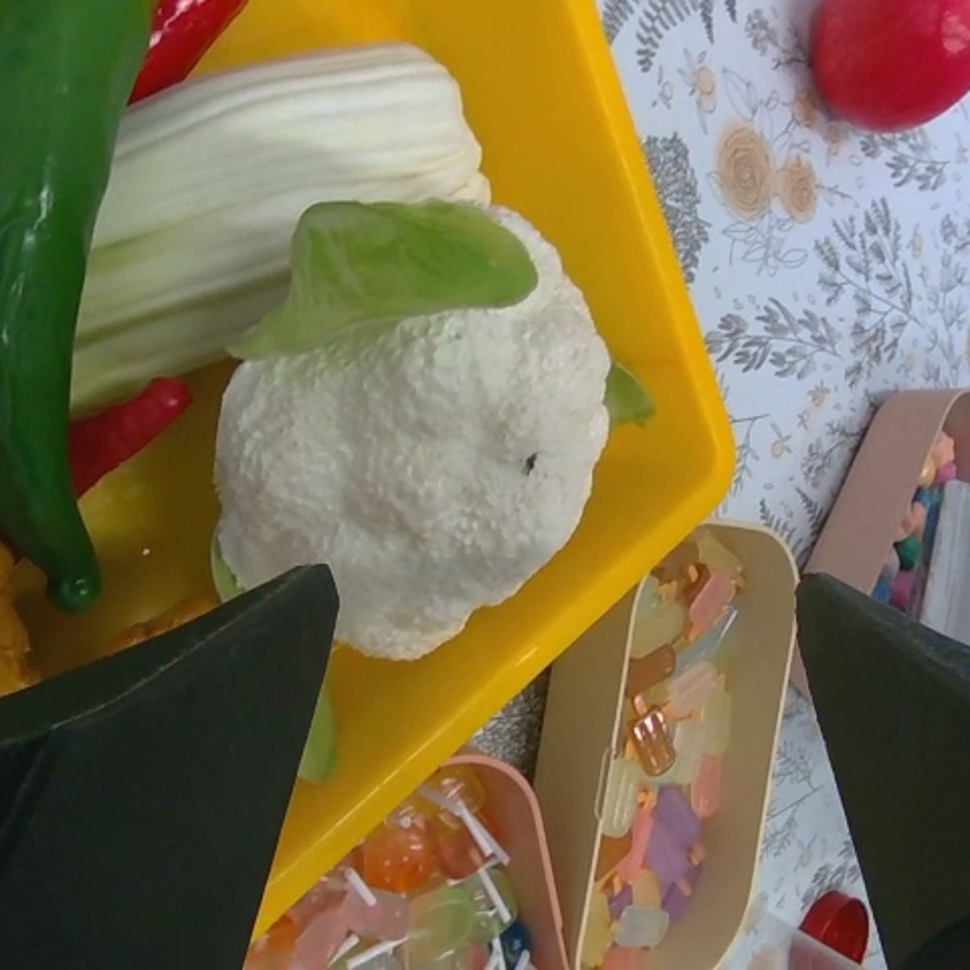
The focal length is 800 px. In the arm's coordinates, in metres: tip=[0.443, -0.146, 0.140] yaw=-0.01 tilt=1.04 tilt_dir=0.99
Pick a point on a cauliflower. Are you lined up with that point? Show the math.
Cauliflower: pixel (415, 435)
Where the gripper would land if lowered vertically: (454, 566)
Offset right in the image ≈ -0.012 m
Offset up in the image ≈ 0.029 m
Image right, in the arm's axes = (cos(yaw), sin(yaw)) = (cos(-0.01), sin(-0.01)) = (1.000, -0.010)
Image up, in the arm's axes = (-sin(yaw), cos(yaw)) = (0.010, 1.000)
Move = offset right × image right + offset up × image up = -0.012 × (1.000, -0.010) + 0.029 × (0.010, 1.000) = (-0.012, 0.029) m
New position = tip + move = (0.443, -0.146) + (-0.012, 0.029) = (0.431, -0.117) m
Length of the move = √((-0.012)² + 0.029²) = 0.031 m
Lined up (within 0.02 m)? 0.031 ≥ 0.02, so no
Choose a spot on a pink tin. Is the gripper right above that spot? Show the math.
Pink tin: pixel (384, 890)
Where the gripper would land if lowered vertically: (454, 566)
Offset right in the image ≈ 0.015 m (measured in the arm's xy plane; from this camera angle, the point appears left of the landing spot)
Offset up in the image ≈ -0.108 m
Image right, in the arm's axes = (cos(yaw), sin(yaw)) = (cos(-0.01), sin(-0.01)) = (1.000, -0.010)
Image up, in the arm's axes = (-sin(yaw), cos(yaw)) = (0.010, 1.000)
Move = offset right × image right + offset up × image up = 0.015 × (1.000, -0.010) + (-0.108) × (0.010, 1.000) = (0.014, -0.108) m
New position = tip + move = (0.443, -0.146) + (0.014, -0.108) = (0.457, -0.254) m
Length of the move = √(0.014² + (-0.108)²) = 0.109 m
Lined up (within 0.02 m)? 0.109 ≥ 0.02, so no
